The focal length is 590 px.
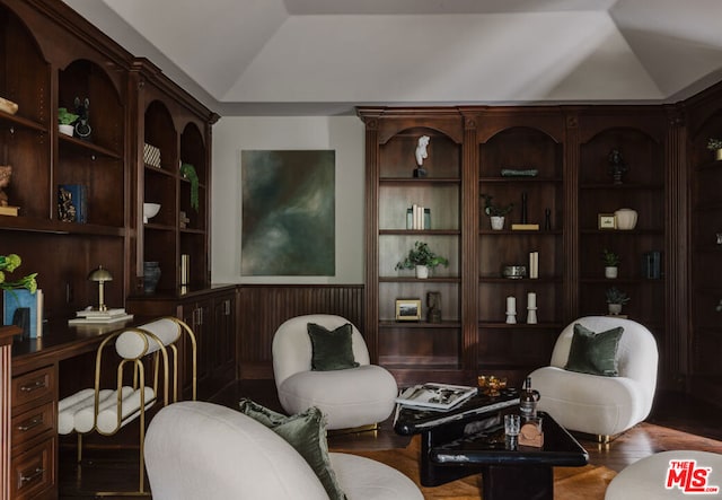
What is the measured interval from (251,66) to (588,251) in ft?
12.8

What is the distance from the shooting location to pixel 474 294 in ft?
19.4

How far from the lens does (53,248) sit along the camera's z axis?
13.1 ft

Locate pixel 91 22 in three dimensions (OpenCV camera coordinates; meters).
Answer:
(-1.69, -1.43, 3.72)

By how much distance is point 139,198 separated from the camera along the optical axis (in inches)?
177

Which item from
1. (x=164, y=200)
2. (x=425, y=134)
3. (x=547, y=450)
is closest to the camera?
(x=547, y=450)

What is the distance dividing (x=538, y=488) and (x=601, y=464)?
112 cm

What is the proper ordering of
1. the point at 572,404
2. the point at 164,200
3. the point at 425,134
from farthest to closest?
the point at 425,134 → the point at 164,200 → the point at 572,404

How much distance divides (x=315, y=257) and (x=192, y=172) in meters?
1.56

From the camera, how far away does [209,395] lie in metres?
5.25

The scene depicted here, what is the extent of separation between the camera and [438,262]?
6.11 meters

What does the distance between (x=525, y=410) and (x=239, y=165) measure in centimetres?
438

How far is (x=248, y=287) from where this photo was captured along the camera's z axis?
621 centimetres

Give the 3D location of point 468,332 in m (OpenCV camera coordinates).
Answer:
(1.07, 0.82, 5.89)

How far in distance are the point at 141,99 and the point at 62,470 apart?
104 inches

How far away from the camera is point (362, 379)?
4215 millimetres

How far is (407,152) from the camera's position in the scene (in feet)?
20.7

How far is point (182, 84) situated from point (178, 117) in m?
0.30

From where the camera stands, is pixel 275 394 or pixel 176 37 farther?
pixel 275 394

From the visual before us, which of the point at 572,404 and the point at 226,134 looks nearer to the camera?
the point at 572,404

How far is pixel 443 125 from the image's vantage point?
19.5 feet

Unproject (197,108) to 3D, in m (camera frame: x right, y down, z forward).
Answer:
(-1.57, -1.36, 5.70)

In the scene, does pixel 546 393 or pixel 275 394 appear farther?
pixel 275 394
